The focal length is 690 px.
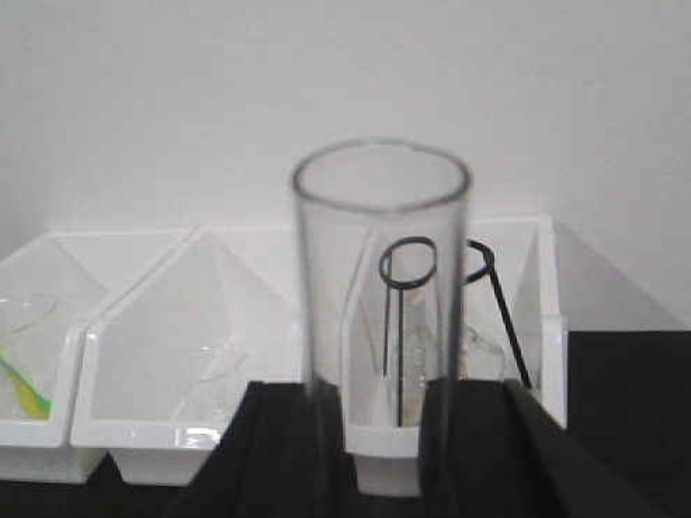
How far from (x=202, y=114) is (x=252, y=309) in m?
0.183

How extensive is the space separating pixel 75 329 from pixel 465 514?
452 mm

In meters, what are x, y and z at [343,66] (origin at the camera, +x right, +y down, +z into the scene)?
(-0.002, -0.155, 0.559)

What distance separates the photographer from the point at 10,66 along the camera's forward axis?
624mm

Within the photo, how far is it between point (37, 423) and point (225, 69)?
0.304 m

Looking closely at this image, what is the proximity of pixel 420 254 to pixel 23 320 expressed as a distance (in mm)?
572

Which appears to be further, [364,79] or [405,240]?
[364,79]

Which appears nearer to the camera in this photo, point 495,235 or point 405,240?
point 405,240

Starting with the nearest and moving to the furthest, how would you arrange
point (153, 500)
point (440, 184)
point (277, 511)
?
point (277, 511), point (440, 184), point (153, 500)

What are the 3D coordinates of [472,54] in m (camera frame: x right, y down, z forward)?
(0.098, -0.159, 0.532)

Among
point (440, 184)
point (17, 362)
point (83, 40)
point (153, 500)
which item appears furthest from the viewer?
point (83, 40)

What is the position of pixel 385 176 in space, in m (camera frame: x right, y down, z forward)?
(0.006, -0.013, 0.111)

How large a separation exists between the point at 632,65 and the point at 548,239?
14.3 cm

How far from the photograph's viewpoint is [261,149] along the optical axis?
605 millimetres

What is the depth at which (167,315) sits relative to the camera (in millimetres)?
563

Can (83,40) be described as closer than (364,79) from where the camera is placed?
No

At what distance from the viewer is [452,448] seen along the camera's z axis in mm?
97

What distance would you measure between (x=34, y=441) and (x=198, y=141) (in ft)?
0.901

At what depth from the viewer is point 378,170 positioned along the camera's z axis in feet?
0.368

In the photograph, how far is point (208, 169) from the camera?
62.4 centimetres

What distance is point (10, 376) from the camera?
572 mm

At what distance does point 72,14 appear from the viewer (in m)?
0.591

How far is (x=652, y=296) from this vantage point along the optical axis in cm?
58.3
